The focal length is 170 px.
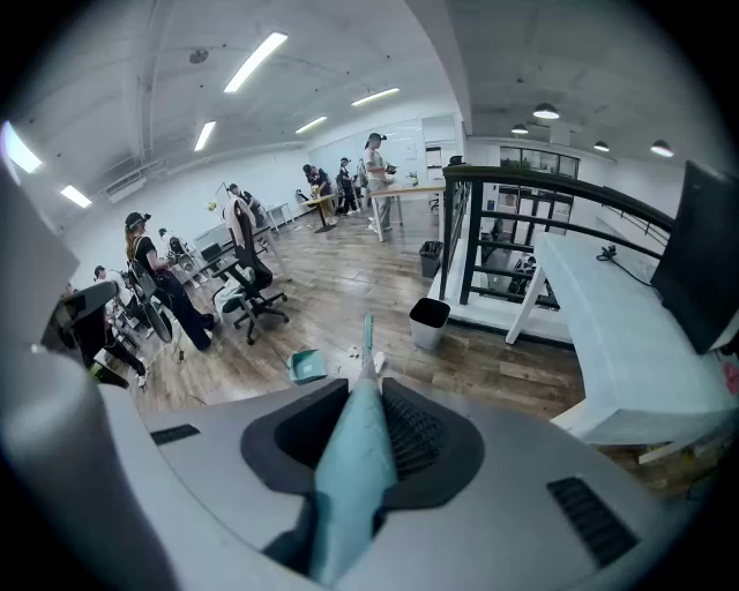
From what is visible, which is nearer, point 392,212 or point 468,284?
point 468,284

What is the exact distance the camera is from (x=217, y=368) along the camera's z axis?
4.162 feet

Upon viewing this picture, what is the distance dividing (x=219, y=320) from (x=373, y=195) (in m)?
2.648

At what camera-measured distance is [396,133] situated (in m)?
3.902

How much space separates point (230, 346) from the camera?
4.819 ft

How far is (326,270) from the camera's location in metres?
2.263

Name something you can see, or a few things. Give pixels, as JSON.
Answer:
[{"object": "black railing", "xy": [521, 186]}]

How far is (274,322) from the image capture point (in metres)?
1.638

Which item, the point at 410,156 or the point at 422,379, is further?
the point at 410,156

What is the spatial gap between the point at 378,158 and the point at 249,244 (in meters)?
2.225

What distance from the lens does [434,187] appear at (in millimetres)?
1807

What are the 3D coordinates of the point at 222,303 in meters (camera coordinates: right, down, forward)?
(-1.209, 0.082, 1.214)

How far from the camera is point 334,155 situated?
498.5 cm

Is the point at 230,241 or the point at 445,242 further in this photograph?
the point at 230,241

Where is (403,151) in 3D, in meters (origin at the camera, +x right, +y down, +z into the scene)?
(1.048, -4.090, 4.190)

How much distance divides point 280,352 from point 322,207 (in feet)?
11.735

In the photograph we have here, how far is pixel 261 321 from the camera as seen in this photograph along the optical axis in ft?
5.524

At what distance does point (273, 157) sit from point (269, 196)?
1.397 meters
